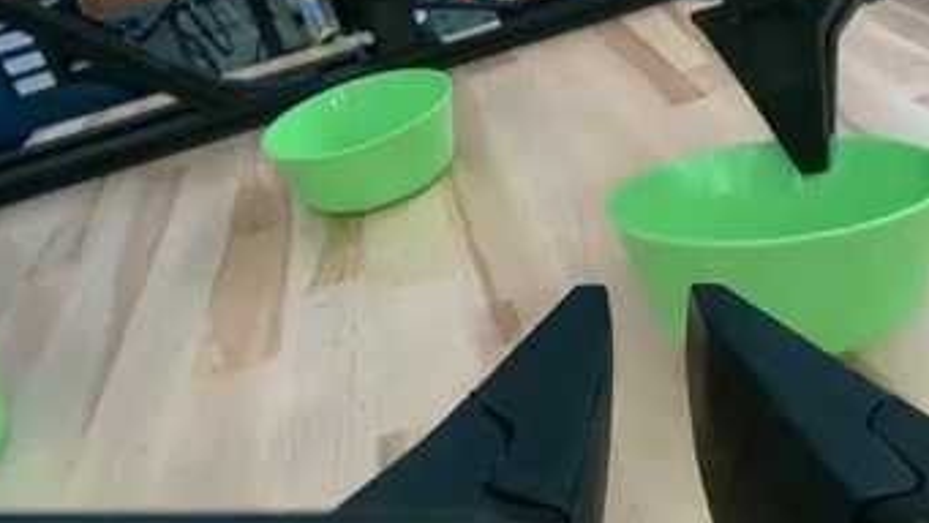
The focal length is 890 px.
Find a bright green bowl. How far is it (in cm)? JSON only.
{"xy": [393, 148], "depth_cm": 49.8}
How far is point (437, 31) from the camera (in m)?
0.728
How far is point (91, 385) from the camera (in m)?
0.425
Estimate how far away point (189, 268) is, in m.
0.512
